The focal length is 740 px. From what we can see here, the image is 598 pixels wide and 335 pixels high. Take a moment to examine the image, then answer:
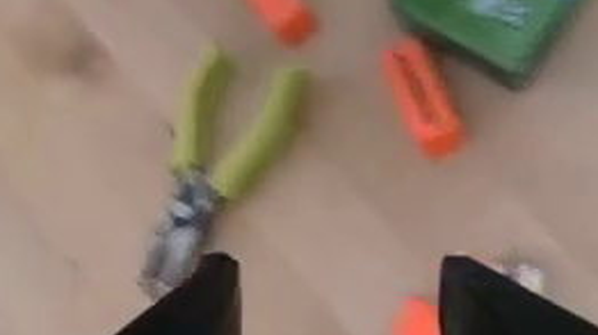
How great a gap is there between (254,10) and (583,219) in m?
0.200

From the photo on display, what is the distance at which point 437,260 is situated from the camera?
0.333 metres

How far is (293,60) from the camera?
15.22 inches

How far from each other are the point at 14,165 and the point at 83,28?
0.298 ft

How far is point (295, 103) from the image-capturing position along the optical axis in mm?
366

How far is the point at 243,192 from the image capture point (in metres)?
0.371

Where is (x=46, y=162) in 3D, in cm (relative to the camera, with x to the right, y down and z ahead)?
(-14.5, -0.3, 42.3)

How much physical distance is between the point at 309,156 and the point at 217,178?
0.046m

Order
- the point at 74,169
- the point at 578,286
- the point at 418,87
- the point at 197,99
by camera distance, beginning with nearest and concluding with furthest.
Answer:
1. the point at 578,286
2. the point at 418,87
3. the point at 197,99
4. the point at 74,169

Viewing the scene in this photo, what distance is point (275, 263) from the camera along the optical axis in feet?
1.176

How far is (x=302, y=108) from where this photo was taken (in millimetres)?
376

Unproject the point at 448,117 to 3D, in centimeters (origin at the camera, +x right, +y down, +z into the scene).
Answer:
(6.7, -2.3, 33.8)

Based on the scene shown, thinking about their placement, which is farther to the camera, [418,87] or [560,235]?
[418,87]

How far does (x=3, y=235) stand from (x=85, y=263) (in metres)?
0.060

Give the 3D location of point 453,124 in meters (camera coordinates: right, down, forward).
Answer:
(0.069, -0.020, 0.337)

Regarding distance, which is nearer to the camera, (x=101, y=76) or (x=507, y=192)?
(x=507, y=192)

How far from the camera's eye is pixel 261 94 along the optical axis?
1.271ft

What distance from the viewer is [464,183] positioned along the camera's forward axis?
1.111 feet

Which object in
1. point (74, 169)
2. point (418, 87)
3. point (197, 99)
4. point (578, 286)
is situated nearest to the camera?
point (578, 286)

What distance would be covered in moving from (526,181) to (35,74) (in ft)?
0.952

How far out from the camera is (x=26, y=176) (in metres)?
0.424

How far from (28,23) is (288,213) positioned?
22.0 centimetres

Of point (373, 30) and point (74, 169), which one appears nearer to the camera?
point (373, 30)
